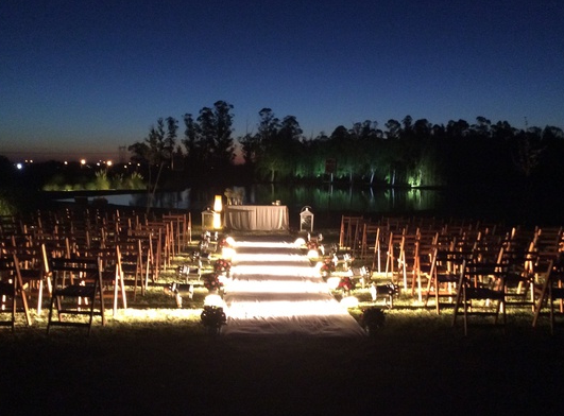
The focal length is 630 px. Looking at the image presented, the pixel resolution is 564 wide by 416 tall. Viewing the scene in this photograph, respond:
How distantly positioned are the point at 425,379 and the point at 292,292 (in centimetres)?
478

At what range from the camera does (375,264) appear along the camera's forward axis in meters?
14.8

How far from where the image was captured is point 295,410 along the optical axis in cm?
513

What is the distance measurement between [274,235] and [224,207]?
2.58m

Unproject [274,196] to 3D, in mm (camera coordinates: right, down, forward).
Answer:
(-645, -966, 54593)

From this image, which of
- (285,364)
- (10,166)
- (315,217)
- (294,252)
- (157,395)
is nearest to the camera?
(157,395)

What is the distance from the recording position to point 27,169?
51576mm

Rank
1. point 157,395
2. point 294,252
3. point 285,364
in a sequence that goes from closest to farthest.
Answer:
1. point 157,395
2. point 285,364
3. point 294,252

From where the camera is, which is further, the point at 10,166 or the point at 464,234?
the point at 10,166

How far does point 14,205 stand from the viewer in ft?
80.4

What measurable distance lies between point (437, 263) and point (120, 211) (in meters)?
19.5

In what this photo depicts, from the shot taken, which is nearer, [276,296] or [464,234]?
[276,296]

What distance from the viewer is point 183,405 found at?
204 inches

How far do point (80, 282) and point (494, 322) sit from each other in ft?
21.6

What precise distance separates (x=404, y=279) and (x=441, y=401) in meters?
5.83

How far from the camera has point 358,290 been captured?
11197 mm

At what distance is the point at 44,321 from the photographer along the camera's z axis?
823 cm

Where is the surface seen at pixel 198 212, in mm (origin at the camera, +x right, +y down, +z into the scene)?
(-3954, 227, 29598)

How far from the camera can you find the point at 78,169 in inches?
2793

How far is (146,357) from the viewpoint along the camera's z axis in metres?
6.57

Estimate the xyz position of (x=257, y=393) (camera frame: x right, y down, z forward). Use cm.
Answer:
(-21, 163, 551)

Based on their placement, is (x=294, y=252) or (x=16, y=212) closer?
(x=294, y=252)

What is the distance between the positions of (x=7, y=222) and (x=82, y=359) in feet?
30.8
